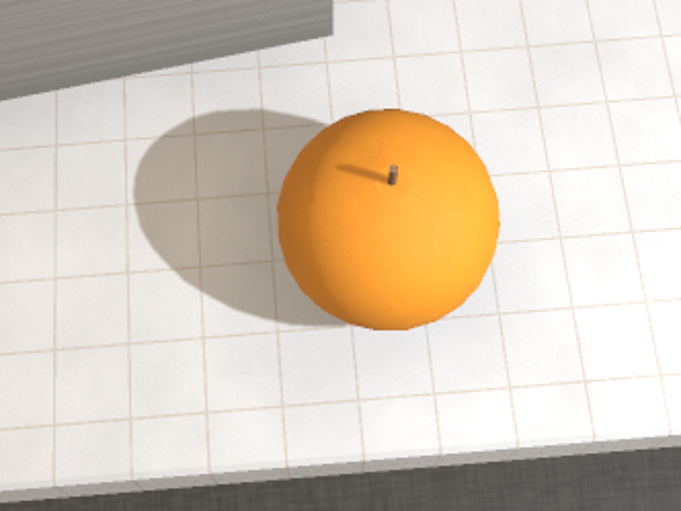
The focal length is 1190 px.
farther from camera: the point at 304,243 or the point at 323,113? Tell me briefly.
Answer:
That would be the point at 323,113.
What's the camera's distance to the point at 333,154? I need it in mm. Tell me briefly.
Answer:
Around 348mm.
What's the range from the camera to the point at 413,154? I need it in mm. Tell me briefly.
Answer:
About 344mm.
Could you estimate how far the point at 439,175 is from the camera? I need it in mm. Tell me briefly.
Answer:
343mm or so.
The point at 515,187 is how far from the camera? I need it in mm. Tell me briefly.
Answer:
Looks like 408mm.
How far does the camera sit from the point at 374,212? I need it in mm. Tell me briefly.
Answer:
It's 339mm away.
